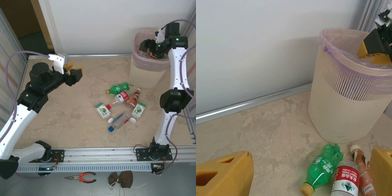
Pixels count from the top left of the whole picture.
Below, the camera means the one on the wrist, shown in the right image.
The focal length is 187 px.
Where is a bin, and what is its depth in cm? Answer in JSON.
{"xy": [353, 96], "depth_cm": 47.6}
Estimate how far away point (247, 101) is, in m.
0.681
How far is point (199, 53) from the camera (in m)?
0.545
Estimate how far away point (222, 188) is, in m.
0.065
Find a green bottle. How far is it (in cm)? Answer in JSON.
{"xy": [325, 167], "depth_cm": 46.4}
